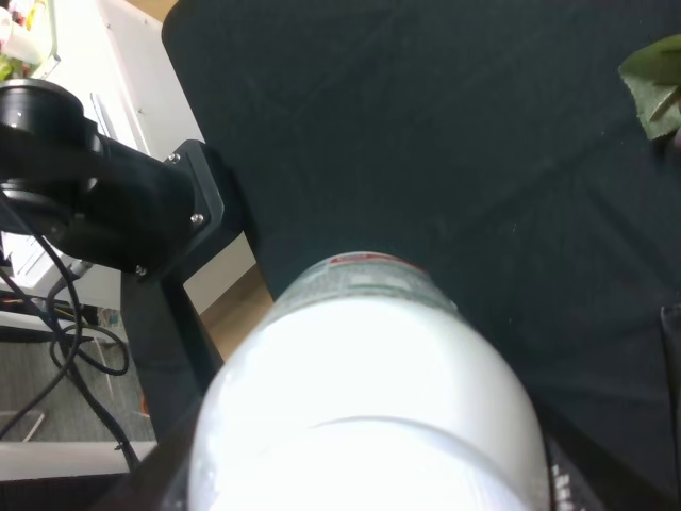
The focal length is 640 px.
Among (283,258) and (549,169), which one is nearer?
(549,169)

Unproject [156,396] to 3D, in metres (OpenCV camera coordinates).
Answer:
(-0.142, 0.107, 0.506)

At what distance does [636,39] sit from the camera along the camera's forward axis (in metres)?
0.39

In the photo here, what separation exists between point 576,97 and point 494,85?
0.179 feet

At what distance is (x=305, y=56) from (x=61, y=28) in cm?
66.6

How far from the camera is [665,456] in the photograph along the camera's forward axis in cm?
33.4

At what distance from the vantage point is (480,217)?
0.42 metres

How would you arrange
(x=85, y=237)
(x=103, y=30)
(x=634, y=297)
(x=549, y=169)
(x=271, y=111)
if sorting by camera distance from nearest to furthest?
(x=634, y=297) < (x=549, y=169) < (x=85, y=237) < (x=271, y=111) < (x=103, y=30)

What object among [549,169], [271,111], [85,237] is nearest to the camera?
[549,169]

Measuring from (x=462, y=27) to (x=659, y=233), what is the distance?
7.70 inches

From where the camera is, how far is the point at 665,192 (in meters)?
0.36

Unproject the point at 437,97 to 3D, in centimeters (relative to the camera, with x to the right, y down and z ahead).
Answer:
(7.0, -11.3, 44.9)

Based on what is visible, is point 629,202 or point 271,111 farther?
point 271,111

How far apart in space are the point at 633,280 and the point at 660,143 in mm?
80

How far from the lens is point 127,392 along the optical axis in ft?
4.98

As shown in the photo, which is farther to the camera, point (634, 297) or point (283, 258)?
point (283, 258)

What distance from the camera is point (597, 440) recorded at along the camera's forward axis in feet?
1.18

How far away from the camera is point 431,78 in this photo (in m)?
0.46

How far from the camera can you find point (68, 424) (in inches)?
61.10

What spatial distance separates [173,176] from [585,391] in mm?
317

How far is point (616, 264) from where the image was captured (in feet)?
1.21

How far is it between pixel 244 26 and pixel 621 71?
13.38 inches

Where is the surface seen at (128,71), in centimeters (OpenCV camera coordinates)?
(-32.0, -28.6, 98.5)
